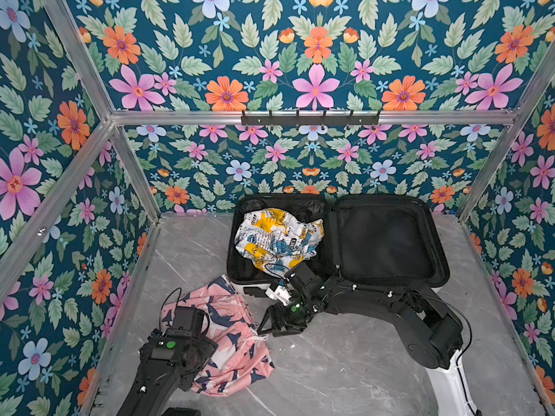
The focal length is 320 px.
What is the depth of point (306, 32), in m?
0.784
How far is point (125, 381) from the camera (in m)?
0.846
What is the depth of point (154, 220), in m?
1.245
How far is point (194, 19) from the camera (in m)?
0.760
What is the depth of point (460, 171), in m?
1.118
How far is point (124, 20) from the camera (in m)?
0.763
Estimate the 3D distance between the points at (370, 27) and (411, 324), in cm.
69.9
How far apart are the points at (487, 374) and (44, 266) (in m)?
1.129
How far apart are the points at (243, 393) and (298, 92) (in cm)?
81.7
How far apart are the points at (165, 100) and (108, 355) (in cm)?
75.2
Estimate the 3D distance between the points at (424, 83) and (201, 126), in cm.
65.4
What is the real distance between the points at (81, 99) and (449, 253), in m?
1.202
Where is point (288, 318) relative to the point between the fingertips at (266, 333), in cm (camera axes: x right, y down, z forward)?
6.3, -5.6, -6.2
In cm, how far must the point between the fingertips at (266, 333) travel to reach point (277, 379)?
12.0
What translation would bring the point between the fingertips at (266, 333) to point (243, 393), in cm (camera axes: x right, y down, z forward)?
-5.1, 12.8, -7.7
